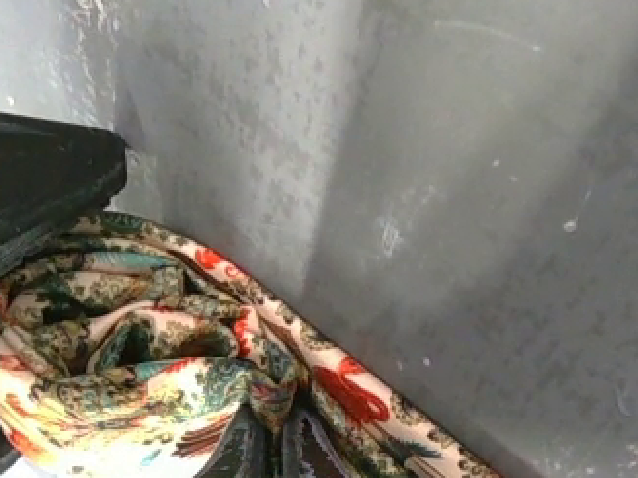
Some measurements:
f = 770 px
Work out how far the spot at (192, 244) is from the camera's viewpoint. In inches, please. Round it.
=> About 5 inches
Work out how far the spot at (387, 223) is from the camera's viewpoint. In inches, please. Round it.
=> About 4 inches
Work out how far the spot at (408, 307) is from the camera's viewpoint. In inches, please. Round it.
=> About 4 inches
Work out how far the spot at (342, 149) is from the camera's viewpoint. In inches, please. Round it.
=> About 4 inches
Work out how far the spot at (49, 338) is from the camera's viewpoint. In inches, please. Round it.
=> About 5 inches
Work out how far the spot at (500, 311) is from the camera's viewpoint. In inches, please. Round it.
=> About 4 inches
